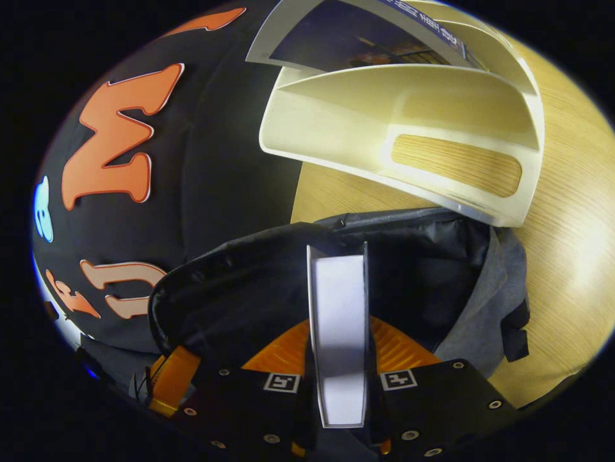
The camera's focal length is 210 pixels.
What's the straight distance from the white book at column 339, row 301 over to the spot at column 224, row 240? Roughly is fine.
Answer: 53 cm
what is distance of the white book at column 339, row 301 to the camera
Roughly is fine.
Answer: 10 cm
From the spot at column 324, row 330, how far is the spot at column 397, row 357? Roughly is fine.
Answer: 4 cm
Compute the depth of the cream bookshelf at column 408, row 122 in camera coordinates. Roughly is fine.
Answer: 22 cm
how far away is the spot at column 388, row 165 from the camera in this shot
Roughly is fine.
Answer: 26 cm
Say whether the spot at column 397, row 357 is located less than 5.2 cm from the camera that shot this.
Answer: no
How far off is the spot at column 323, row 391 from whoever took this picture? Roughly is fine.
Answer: 9 cm
